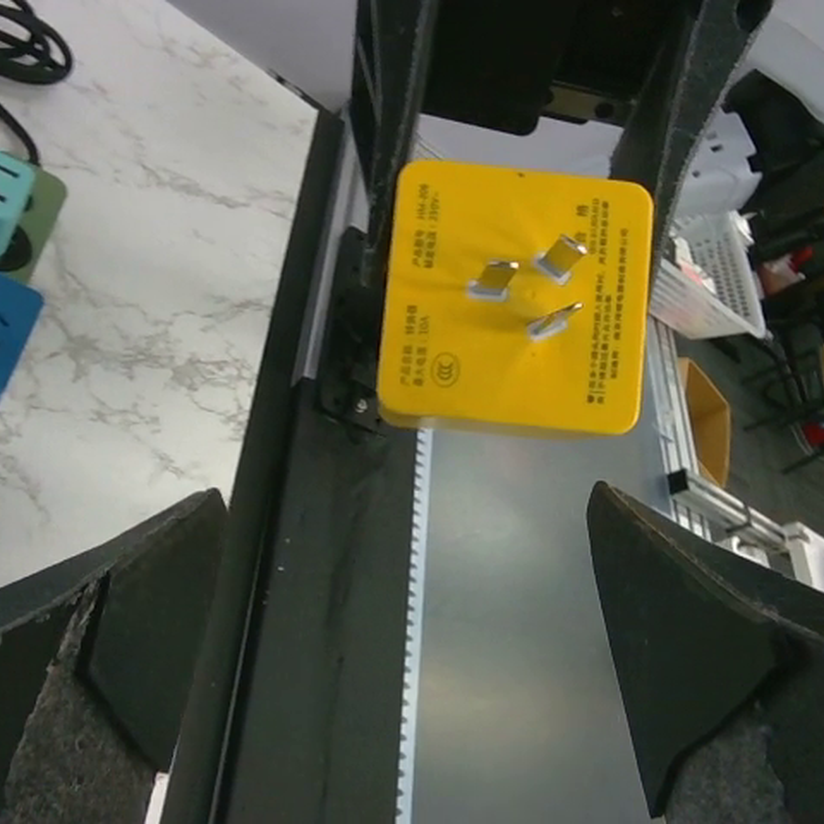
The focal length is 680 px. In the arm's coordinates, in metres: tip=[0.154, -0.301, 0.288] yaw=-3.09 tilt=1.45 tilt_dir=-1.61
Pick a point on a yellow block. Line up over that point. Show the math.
Yellow block: pixel (462, 361)
Going straight down, the gripper lands at: (78, 678)
Error right in the picture ≈ 0.002 m
Error up in the picture ≈ 0.026 m
Picture right, in the arm's axes = (cos(yaw), sin(yaw)) = (cos(-3.09), sin(-3.09)) = (-0.999, -0.052)
Picture up, in the arm's axes = (-sin(yaw), cos(yaw)) = (0.052, -0.999)
Move = error right × picture right + error up × picture up = 0.002 × (-0.999, -0.052) + 0.026 × (0.052, -0.999) = (-0.001, -0.026) m
Goal = tip + move = (0.154, -0.301) + (-0.001, -0.026) = (0.153, -0.327) m
Length of the move = √((-0.001)² + (-0.026)²) = 0.026 m
Lined up before the move (within 0.02 m)? 0.026 ≥ 0.02, so no
